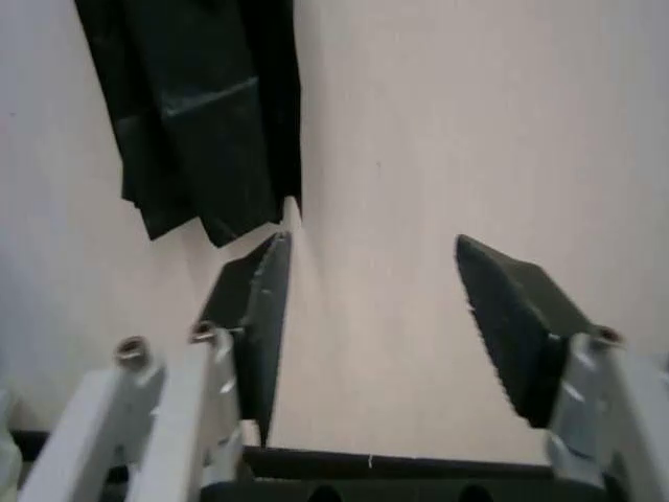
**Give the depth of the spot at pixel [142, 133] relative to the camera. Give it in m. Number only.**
0.383

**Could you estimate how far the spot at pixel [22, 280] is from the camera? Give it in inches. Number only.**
21.4

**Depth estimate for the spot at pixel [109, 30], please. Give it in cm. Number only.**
35.7

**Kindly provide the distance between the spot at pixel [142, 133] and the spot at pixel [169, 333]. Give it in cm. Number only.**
26.4

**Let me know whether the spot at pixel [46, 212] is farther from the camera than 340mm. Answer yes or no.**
Yes.

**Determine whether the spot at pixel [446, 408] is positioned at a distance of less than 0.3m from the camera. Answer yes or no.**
No.

